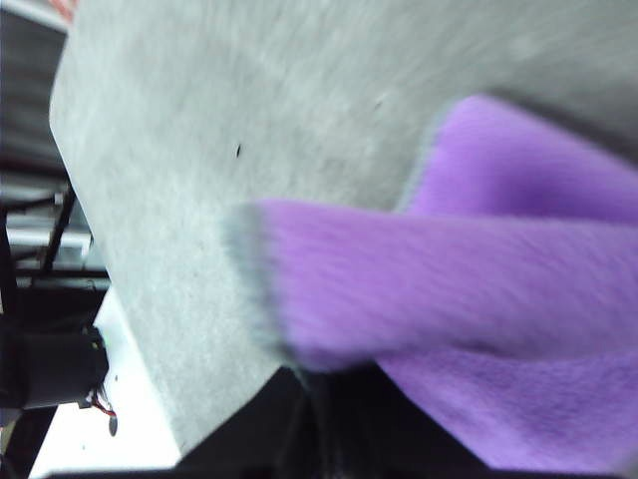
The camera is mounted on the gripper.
Tell me the distance between the camera and the purple cloth at column 478, row 289. 4.4 inches
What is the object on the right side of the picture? A purple cloth
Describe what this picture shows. A purple cloth with a grey edge is bunched up on a grey surface above the dark gripper, with some blurry dark equipment off to the left.
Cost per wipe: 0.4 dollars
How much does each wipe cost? Each wipe costs 0.4 dollars.
Is pixel column 156, row 189 more than 40 inches from where the picture was taken? (yes/no) no
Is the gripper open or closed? The gripper looks closed, with its dark fingers together at the bottom of the picture.
